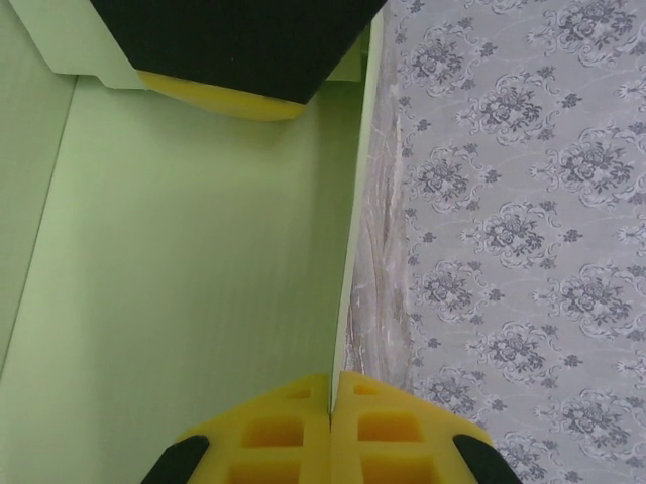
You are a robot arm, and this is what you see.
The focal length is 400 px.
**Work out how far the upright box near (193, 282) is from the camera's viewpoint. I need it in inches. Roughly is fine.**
5

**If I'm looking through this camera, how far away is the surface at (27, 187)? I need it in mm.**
125

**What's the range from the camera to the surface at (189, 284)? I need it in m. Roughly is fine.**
0.13

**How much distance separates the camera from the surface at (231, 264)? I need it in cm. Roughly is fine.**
13

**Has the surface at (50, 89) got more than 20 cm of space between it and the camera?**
No.

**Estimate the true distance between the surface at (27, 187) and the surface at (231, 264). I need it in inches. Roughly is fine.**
3

